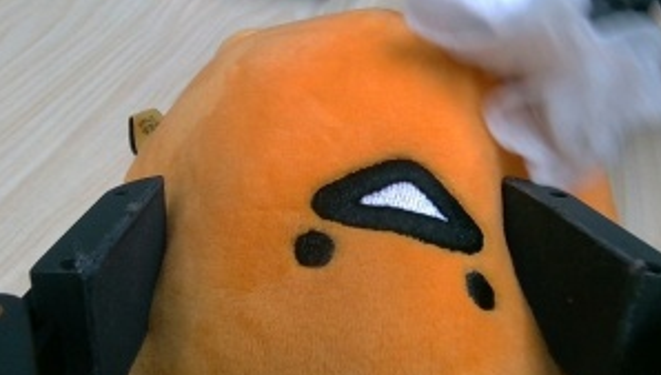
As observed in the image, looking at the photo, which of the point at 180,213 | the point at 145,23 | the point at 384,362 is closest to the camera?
the point at 384,362

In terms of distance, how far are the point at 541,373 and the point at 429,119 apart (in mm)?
46

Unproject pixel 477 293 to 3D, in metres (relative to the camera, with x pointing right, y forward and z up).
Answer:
(0.024, 0.081, -0.017)

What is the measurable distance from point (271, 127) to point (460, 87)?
0.121 ft

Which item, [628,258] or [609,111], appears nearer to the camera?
[628,258]

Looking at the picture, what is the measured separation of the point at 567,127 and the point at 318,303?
0.067m

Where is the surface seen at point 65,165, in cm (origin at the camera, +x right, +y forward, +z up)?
(-11.3, 19.5, 0.9)

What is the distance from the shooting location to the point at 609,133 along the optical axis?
0.102 meters

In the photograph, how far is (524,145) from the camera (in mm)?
94

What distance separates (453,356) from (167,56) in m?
0.230

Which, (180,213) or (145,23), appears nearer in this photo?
(180,213)

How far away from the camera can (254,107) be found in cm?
9.0

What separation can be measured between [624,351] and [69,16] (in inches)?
11.87

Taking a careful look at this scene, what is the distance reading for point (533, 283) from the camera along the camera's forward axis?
85 millimetres

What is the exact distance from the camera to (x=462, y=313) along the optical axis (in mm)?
75

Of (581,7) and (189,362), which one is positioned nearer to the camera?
(189,362)

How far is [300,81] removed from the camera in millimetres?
93

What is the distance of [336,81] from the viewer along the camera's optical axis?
92 millimetres

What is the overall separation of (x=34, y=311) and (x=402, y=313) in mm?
51

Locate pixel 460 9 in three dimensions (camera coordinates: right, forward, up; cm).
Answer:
(2.6, 9.9, 3.6)

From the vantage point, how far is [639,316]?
0.228 ft

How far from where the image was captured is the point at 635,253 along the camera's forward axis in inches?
2.82

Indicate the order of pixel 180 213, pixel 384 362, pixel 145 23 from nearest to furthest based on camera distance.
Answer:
pixel 384 362 → pixel 180 213 → pixel 145 23
